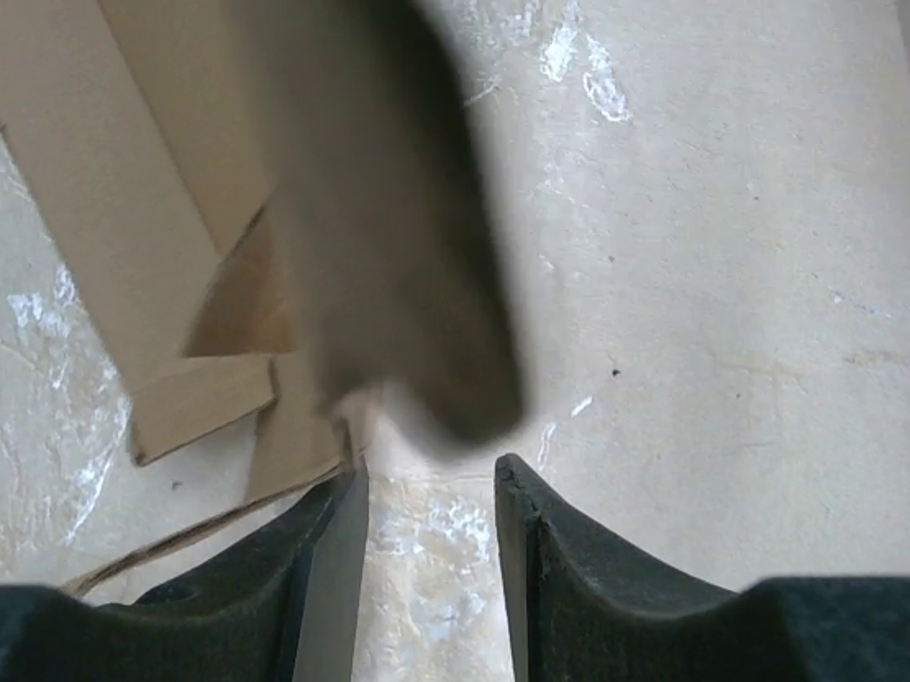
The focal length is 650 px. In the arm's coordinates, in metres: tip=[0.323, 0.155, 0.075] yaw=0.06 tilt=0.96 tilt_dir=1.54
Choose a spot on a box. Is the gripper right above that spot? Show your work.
Box: at (117, 97)
Where the gripper would land: (400, 461)
Offset right in the image ≈ -0.094 m
Offset up in the image ≈ 0.119 m
Image right, in the arm's axes = (cos(yaw), sin(yaw)) = (cos(0.06), sin(0.06)) = (0.998, 0.060)
Image up, in the arm's axes = (-sin(yaw), cos(yaw)) = (-0.060, 0.998)
Move = offset right × image right + offset up × image up = -0.094 × (0.998, 0.060) + 0.119 × (-0.060, 0.998) = (-0.101, 0.113) m
Goal = tip + move = (0.323, 0.155) + (-0.101, 0.113) = (0.222, 0.268) m
Length of the move = √((-0.101)² + 0.113²) = 0.152 m
Lined up (within 0.02 m)? 0.152 ≥ 0.02, so no
